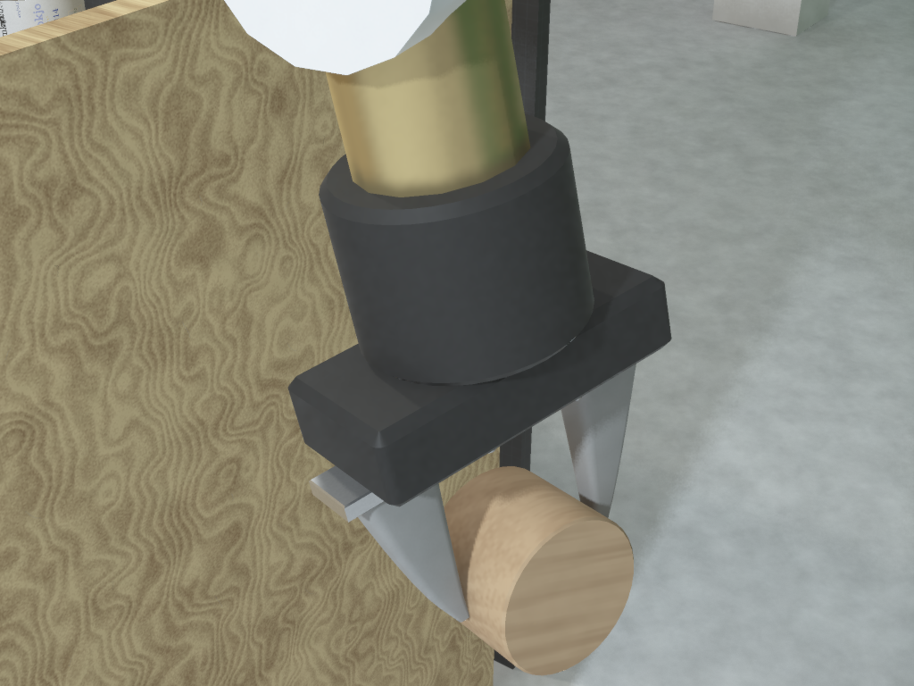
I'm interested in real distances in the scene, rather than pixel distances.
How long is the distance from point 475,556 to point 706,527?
4.560 feet

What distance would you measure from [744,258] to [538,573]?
209.9 cm

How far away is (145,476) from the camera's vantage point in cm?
71.0

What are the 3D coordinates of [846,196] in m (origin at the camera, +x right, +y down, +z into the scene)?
(0.805, -0.303, 2.671)

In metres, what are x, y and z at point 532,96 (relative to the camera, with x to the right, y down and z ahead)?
(0.068, -0.222, 1.161)

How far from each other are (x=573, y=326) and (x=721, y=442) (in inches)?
63.23

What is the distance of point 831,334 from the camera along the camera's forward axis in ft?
7.197

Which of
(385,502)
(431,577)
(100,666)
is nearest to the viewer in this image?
(385,502)

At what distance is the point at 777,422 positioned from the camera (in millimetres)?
1968

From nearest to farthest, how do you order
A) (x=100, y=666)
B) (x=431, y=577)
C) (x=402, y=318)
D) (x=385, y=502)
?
1. (x=402, y=318)
2. (x=385, y=502)
3. (x=431, y=577)
4. (x=100, y=666)

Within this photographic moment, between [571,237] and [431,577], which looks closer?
[571,237]

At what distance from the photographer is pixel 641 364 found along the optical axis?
2108 millimetres

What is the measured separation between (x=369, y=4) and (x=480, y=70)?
0.040 meters

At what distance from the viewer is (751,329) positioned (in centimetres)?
220.7

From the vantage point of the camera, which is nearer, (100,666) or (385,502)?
(385,502)

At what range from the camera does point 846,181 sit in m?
2.732

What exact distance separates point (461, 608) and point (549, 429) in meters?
1.540

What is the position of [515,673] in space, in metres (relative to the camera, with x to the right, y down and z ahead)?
(0.069, 0.389, 1.523)

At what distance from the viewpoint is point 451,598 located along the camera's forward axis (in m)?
0.413

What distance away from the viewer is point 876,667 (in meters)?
1.535

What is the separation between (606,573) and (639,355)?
0.257 feet

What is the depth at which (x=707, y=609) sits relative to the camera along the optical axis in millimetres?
1618
